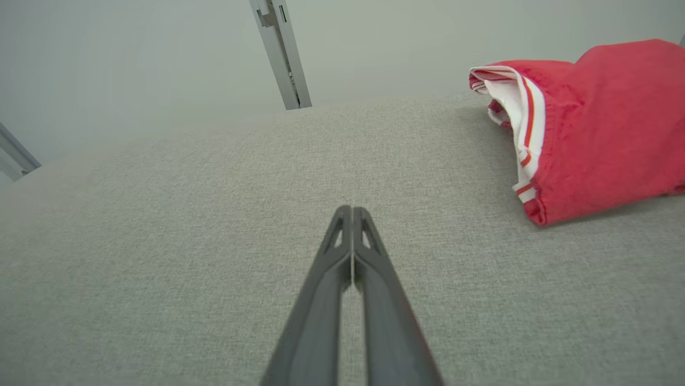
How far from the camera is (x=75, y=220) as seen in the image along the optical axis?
0.290 metres

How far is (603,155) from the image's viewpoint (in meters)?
0.169

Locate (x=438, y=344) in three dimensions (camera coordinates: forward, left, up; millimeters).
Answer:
(142, -53, -84)

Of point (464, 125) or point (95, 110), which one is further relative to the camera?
point (95, 110)

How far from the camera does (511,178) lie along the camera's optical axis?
0.711ft

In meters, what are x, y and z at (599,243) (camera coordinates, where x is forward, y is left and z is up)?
(0.164, -0.166, -0.034)

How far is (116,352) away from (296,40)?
2.228 feet

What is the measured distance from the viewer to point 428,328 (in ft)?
0.487

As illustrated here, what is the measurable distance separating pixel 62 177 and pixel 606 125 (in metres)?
0.667

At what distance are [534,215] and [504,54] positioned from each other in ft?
2.115

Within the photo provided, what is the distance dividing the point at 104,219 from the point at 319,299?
331mm

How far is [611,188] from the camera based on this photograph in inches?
6.45

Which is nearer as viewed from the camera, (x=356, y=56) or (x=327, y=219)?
(x=327, y=219)

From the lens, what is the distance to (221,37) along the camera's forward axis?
644mm

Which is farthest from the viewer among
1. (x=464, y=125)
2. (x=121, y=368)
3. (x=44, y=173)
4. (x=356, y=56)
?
(x=356, y=56)

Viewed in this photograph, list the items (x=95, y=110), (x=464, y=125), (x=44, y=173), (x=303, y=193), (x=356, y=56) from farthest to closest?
(x=95, y=110) > (x=356, y=56) > (x=44, y=173) > (x=464, y=125) > (x=303, y=193)

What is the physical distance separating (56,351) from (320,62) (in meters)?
0.690

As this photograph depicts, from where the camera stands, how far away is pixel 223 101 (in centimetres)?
74.6

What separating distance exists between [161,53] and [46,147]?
59.8 cm

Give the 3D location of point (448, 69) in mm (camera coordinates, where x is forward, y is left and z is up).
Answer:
(676, -276, 311)

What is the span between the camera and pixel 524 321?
14.1 centimetres

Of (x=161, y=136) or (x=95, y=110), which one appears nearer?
(x=161, y=136)

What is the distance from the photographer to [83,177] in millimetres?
379
